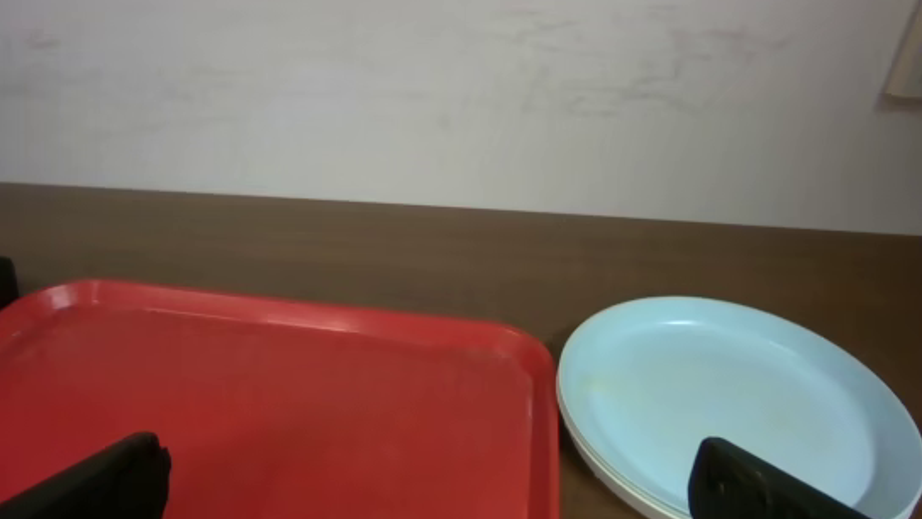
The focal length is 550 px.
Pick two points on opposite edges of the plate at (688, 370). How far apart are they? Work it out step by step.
Real size ~ 18.1 cm
Opposite edges: (566, 421), (903, 407)
Size in the image = sqrt((903 - 566)**2 + (421 - 407)**2) = 337 px
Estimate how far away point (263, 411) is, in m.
0.340
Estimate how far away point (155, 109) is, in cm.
63.6
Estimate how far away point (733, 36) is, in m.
0.513
